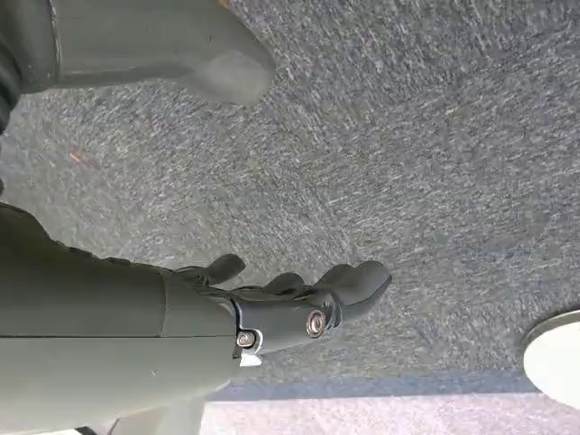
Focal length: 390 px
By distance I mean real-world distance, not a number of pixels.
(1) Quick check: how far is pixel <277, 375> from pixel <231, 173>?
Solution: 78.7 centimetres
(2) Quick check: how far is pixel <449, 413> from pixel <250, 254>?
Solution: 74.7 centimetres
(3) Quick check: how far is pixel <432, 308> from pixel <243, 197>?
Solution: 50.1 centimetres
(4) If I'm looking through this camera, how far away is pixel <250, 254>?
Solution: 99.1 centimetres
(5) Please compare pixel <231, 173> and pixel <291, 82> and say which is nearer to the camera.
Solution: pixel <291, 82>
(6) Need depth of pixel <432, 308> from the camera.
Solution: 89.9 centimetres
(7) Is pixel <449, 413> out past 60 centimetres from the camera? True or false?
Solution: true
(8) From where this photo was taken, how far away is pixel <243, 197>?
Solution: 88.2 centimetres
